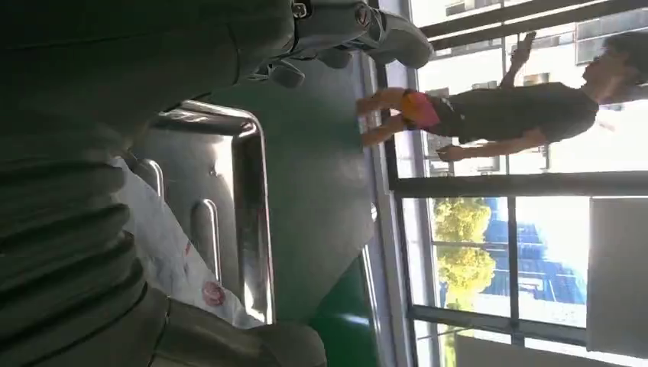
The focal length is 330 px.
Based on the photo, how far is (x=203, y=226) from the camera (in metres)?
0.214

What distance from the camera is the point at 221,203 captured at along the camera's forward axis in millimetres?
229

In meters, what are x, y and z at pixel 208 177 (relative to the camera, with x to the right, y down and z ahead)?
(-0.081, -0.006, 0.220)

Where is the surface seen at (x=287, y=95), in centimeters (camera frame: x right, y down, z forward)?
(-4.9, -10.4, 38.3)

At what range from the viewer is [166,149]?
19.2 cm

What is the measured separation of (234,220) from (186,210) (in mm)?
41

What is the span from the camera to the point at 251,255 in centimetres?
24.4

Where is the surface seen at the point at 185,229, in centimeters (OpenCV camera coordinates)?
(-9.0, 2.8, 20.3)

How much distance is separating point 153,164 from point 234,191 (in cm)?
6.5

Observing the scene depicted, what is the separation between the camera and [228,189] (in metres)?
0.235

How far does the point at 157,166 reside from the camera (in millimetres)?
187

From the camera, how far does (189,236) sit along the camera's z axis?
0.672ft

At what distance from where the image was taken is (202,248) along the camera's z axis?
212mm

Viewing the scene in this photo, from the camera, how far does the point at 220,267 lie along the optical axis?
0.737 ft
